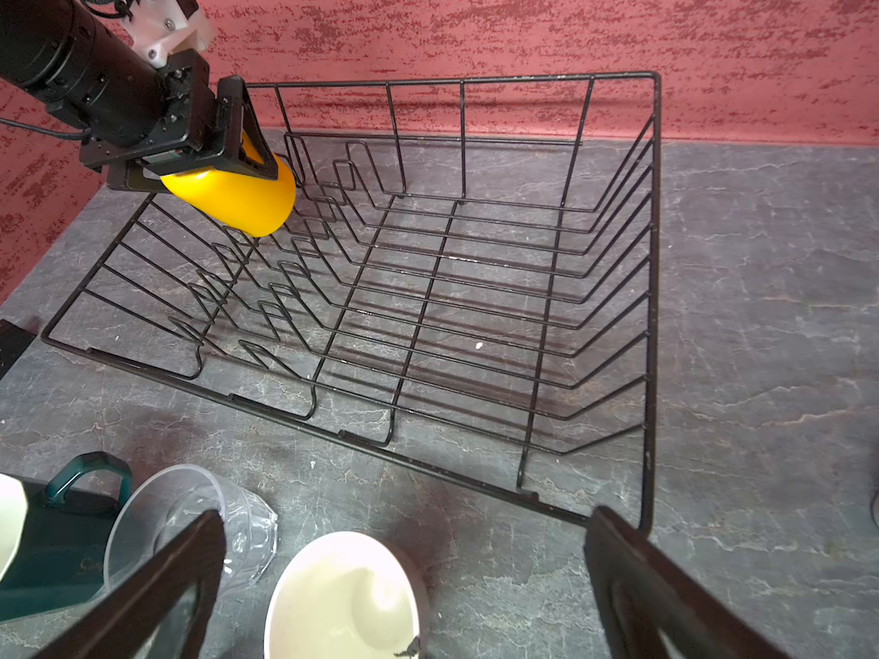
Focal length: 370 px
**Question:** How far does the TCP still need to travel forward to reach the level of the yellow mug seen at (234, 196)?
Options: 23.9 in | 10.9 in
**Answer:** 10.9 in

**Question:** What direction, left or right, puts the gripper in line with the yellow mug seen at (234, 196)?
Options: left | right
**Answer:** left

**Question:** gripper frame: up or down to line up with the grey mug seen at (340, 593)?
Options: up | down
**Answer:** down

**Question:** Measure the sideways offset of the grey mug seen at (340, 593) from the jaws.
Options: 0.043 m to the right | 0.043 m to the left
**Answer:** 0.043 m to the left

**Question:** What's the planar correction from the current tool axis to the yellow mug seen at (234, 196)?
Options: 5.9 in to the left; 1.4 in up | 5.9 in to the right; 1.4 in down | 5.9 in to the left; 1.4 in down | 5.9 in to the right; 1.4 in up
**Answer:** 5.9 in to the left; 1.4 in up

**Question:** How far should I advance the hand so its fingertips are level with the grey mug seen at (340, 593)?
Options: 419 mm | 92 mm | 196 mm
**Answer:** 92 mm

